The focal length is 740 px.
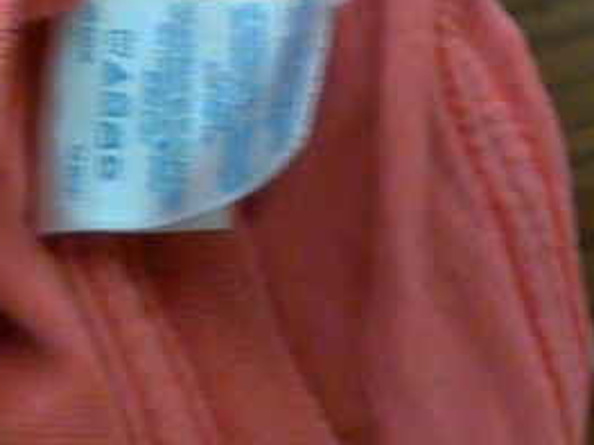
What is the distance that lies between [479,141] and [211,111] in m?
0.035

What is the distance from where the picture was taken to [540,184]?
9.9 centimetres

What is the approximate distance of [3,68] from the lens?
72 millimetres

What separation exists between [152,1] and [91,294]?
3.4 cm

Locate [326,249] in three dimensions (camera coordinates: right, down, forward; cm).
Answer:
(0.4, 0.3, 9.1)

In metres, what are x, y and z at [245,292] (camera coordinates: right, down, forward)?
(-0.006, 0.008, 0.087)

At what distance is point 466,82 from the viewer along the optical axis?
9.6cm

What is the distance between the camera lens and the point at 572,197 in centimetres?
12.1

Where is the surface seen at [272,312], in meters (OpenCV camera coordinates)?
(-0.003, 0.011, 0.089)

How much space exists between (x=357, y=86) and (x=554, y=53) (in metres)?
0.044

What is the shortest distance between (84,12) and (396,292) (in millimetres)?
48

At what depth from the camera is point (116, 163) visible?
8.1cm

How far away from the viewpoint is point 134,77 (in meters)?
0.082

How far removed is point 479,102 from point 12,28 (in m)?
0.057

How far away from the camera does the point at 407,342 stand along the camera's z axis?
0.293 ft

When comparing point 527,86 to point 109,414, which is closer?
point 109,414

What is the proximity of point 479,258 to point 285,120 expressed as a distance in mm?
30

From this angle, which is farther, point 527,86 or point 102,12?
point 527,86

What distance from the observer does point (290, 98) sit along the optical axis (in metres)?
0.090

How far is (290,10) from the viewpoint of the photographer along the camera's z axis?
0.091 meters

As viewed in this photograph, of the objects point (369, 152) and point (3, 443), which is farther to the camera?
point (369, 152)
